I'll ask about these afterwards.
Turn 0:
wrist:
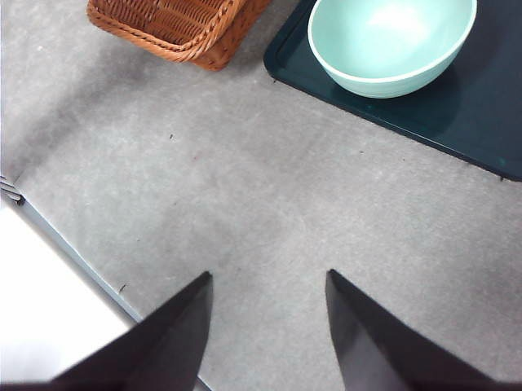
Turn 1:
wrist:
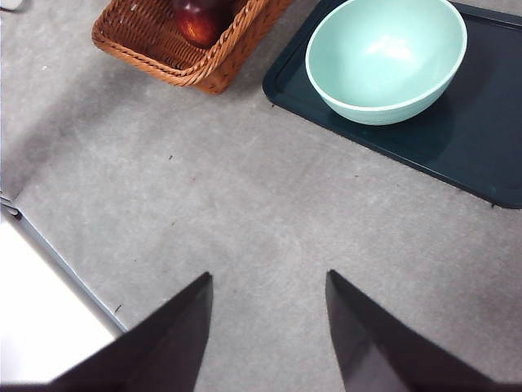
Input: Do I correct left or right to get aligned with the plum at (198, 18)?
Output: left
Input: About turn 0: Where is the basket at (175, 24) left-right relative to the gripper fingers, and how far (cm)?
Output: Just about 10.6 centimetres to the left.
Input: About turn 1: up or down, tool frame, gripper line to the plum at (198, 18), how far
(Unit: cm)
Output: Moving 10.4 centimetres up aligns it.
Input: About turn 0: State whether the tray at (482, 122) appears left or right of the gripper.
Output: I'm going with right.
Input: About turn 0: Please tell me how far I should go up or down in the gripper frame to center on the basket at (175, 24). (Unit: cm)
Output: Moving 10.1 centimetres up aligns it.
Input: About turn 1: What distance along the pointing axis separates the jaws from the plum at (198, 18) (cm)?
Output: Something like 31.2 centimetres.
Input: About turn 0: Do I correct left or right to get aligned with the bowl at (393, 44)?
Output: From what I can see, right.
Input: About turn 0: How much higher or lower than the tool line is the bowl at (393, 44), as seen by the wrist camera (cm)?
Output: Moving 7.7 centimetres up aligns it.
